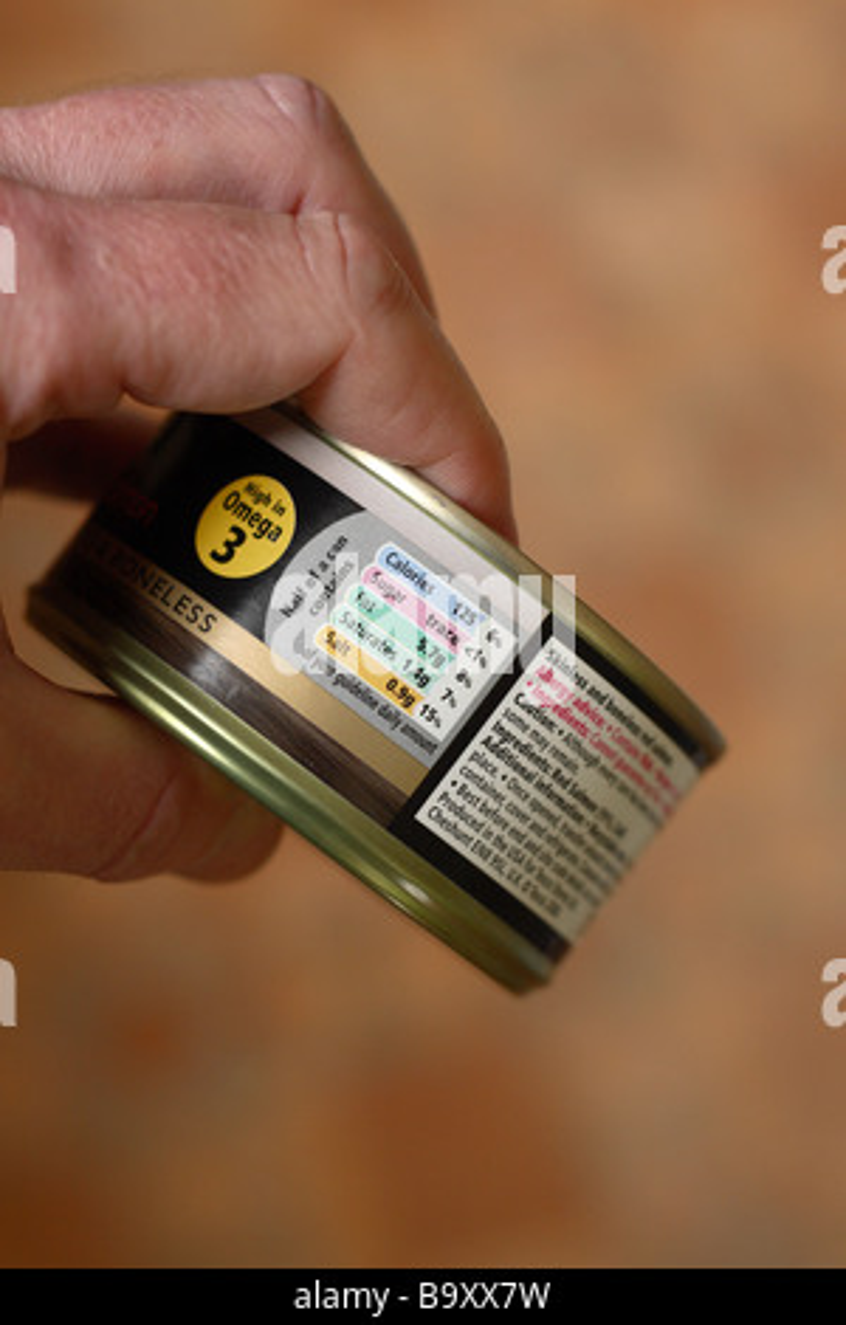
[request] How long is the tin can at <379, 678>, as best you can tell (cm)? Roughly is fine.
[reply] 8
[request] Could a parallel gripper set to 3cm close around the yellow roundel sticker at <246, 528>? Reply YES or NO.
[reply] YES
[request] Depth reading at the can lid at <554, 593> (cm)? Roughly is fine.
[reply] 33
